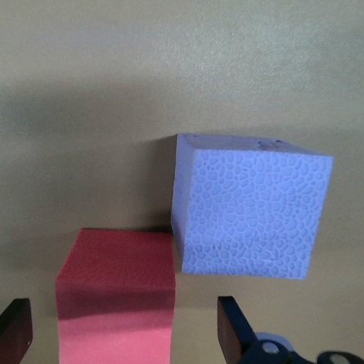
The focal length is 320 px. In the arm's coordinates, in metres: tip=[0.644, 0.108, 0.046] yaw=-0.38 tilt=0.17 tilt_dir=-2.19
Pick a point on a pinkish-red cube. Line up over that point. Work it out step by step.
Pinkish-red cube: at (117, 312)
Going straight down, the gripper lands at: (125, 301)
Gap right in the image ~ -0.002 m
Gap up in the image ~ 0.002 m
Image right, in the arm's axes = (cos(yaw), sin(yaw)) = (cos(-0.38), sin(-0.38)) = (0.929, -0.371)
Image up, in the arm's axes = (-sin(yaw), cos(yaw)) = (0.371, 0.929)
Move = gap right * image right + gap up * image up = -0.002 * (0.929, -0.371) + 0.002 * (0.371, 0.929) = (-0.001, 0.003) m
New position = tip + move = (0.644, 0.108) + (-0.001, 0.003) = (0.643, 0.111) m
Length of the move = sqrt((-0.001)**2 + 0.003**2) = 0.003 m
Lined up before moving (within 0.02 m)? 0.003 < 0.02, so yes
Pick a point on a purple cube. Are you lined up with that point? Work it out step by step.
Purple cube: at (250, 206)
Going straight down, the gripper lands at: (125, 301)
Gap right in the image ~ 0.057 m
Gap up in the image ~ 0.056 m
Image right, in the arm's axes = (cos(yaw), sin(yaw)) = (cos(-0.38), sin(-0.38)) = (0.929, -0.371)
Image up, in the arm's axes = (-sin(yaw), cos(yaw)) = (0.371, 0.929)
Move = gap right * image right + gap up * image up = 0.057 * (0.929, -0.371) + 0.056 * (0.371, 0.929) = (0.074, 0.031) m
New position = tip + move = (0.644, 0.108) + (0.074, 0.031) = (0.718, 0.139) m
Length of the move = sqrt(0.074**2 + 0.031**2) = 0.080 m
Lined up (within 0.02 m)? 0.080 >= 0.02, so no
